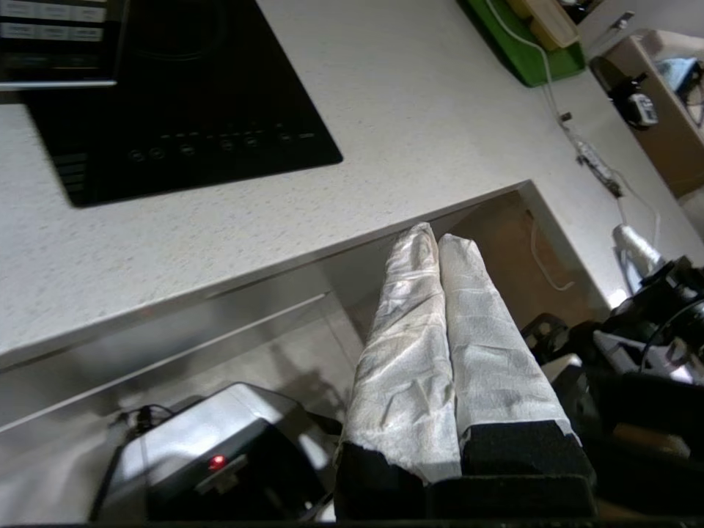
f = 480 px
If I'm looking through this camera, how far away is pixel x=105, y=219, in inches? 17.3
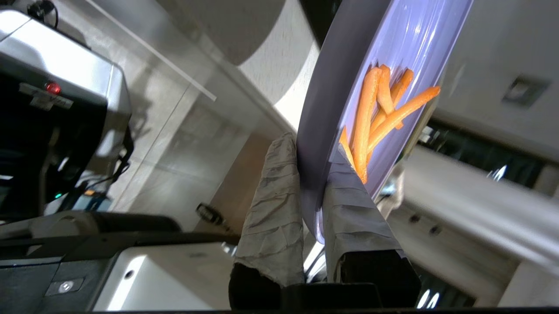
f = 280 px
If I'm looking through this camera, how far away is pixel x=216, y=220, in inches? 23.4
